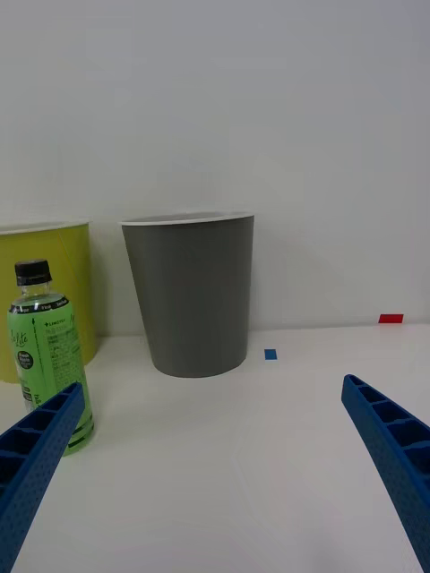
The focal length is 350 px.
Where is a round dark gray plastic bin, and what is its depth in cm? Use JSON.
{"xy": [193, 289], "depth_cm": 46.5}
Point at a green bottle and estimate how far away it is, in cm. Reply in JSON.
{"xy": [44, 335], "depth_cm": 33.5}
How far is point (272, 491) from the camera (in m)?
0.31
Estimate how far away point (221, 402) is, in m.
0.45
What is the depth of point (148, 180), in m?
0.60
